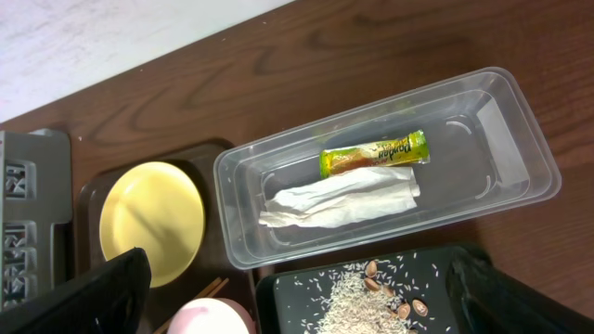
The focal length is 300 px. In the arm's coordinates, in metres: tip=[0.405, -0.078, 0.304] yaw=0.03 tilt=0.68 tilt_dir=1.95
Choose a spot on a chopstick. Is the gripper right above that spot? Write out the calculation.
Chopstick: pixel (213, 288)
Where the gripper would land: (358, 240)
Gap right in the image: about -0.202 m
Gap up in the image: about -0.070 m
Image right, in the arm's axes = (cos(yaw), sin(yaw)) = (cos(0.03), sin(0.03)) = (1.000, 0.030)
Image up, in the arm's axes = (-sin(yaw), cos(yaw)) = (-0.030, 1.000)
Move = gap right * image right + gap up * image up = -0.202 * (1.000, 0.030) + (-0.070) * (-0.030, 1.000) = (-0.200, -0.076) m
Target = tip + move = (0.405, -0.078) + (-0.200, -0.076) = (0.205, -0.154) m
Length of the move = sqrt((-0.200)^2 + (-0.076)^2) = 0.214 m
Lined up (within 0.02 m)? 0.214 >= 0.02, so no
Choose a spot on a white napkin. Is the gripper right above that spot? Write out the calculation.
White napkin: pixel (369, 193)
Where the gripper would land: (358, 240)
Gap right in the image: about 0.017 m
Gap up in the image: about 0.055 m
Image right, in the arm's axes = (cos(yaw), sin(yaw)) = (cos(0.03), sin(0.03)) = (1.000, 0.030)
Image up, in the arm's axes = (-sin(yaw), cos(yaw)) = (-0.030, 1.000)
Move = gap right * image right + gap up * image up = 0.017 * (1.000, 0.030) + 0.055 * (-0.030, 1.000) = (0.015, 0.056) m
Target = tip + move = (0.405, -0.078) + (0.015, 0.056) = (0.420, -0.022) m
Length of the move = sqrt(0.015^2 + 0.056^2) = 0.058 m
Lined up (within 0.02 m)? 0.058 >= 0.02, so no
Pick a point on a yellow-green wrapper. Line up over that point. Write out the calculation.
Yellow-green wrapper: pixel (405, 149)
Where the gripper would land: (358, 240)
Gap right in the image: about 0.060 m
Gap up in the image: about 0.106 m
Image right, in the arm's axes = (cos(yaw), sin(yaw)) = (cos(0.03), sin(0.03)) = (1.000, 0.030)
Image up, in the arm's axes = (-sin(yaw), cos(yaw)) = (-0.030, 1.000)
Move = gap right * image right + gap up * image up = 0.060 * (1.000, 0.030) + 0.106 * (-0.030, 1.000) = (0.057, 0.108) m
Target = tip + move = (0.405, -0.078) + (0.057, 0.108) = (0.462, 0.030) m
Length of the move = sqrt(0.057^2 + 0.108^2) = 0.122 m
Lined up before the move (within 0.02 m)? 0.122 >= 0.02, so no
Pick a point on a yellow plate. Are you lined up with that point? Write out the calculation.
Yellow plate: pixel (153, 209)
Where the gripper would land: (358, 240)
Gap right in the image: about -0.316 m
Gap up in the image: about 0.040 m
Image right, in the arm's axes = (cos(yaw), sin(yaw)) = (cos(0.03), sin(0.03)) = (1.000, 0.030)
Image up, in the arm's axes = (-sin(yaw), cos(yaw)) = (-0.030, 1.000)
Move = gap right * image right + gap up * image up = -0.316 * (1.000, 0.030) + 0.040 * (-0.030, 1.000) = (-0.317, 0.031) m
Target = tip + move = (0.405, -0.078) + (-0.317, 0.031) = (0.088, -0.047) m
Length of the move = sqrt((-0.317)^2 + 0.031^2) = 0.319 m
Lined up (within 0.02 m)? 0.319 >= 0.02, so no
